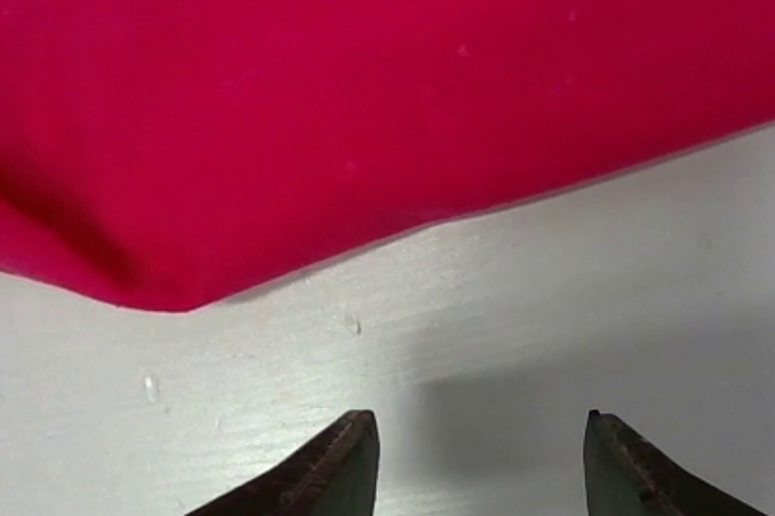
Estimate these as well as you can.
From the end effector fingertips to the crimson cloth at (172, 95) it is 9.7 cm.
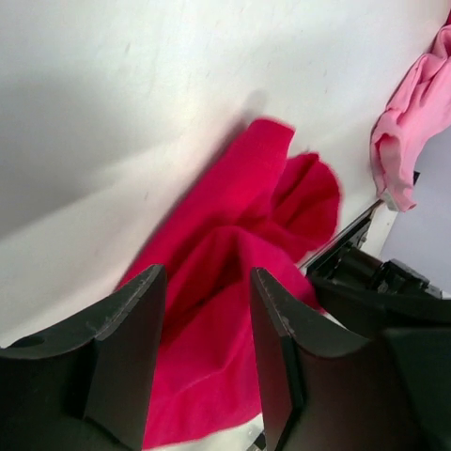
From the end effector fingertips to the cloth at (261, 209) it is 11.5 cm.
